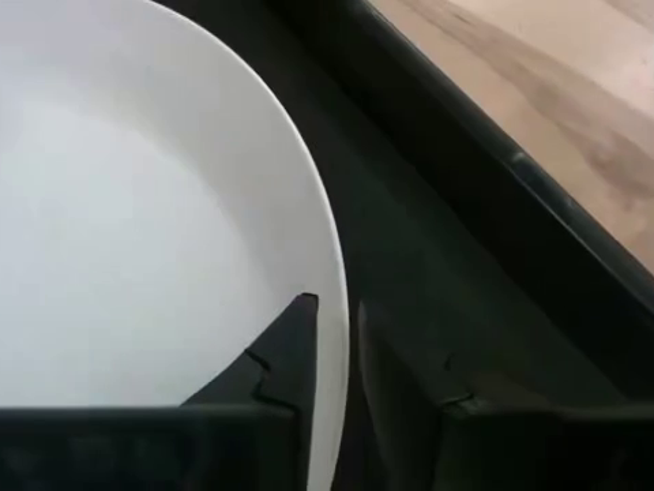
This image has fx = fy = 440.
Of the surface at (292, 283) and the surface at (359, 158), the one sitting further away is the surface at (359, 158).
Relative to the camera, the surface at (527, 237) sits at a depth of 13.7 cm.
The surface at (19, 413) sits 3.4 cm from the camera.
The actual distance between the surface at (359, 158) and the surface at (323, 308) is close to 6.7 cm.
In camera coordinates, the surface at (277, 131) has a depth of 13.1 cm.
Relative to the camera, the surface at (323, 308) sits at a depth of 11.8 cm.
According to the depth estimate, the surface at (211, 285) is 13.7 cm from the camera.
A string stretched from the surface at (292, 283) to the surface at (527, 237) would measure 7.3 cm.
